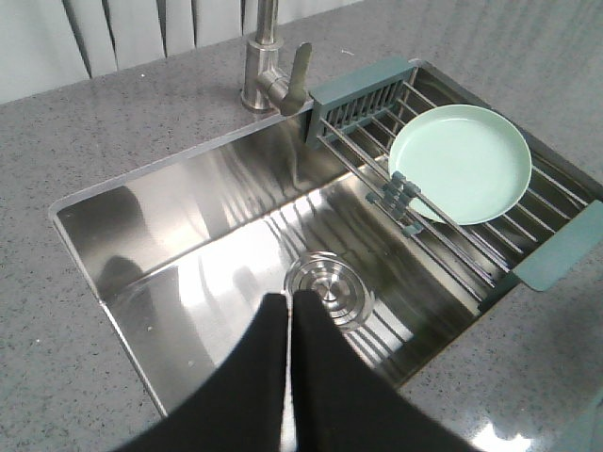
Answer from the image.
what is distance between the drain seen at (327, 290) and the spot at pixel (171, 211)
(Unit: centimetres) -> 26.1
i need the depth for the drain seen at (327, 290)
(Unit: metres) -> 0.700
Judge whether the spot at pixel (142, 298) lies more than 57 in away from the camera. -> no
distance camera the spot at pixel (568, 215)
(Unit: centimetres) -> 63.7
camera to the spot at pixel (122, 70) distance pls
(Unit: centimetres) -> 63.9
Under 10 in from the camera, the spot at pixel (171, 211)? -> no
